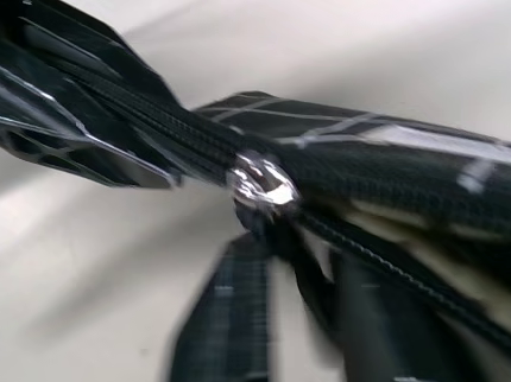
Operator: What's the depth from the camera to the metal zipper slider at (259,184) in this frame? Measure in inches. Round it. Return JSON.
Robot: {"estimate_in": 3}
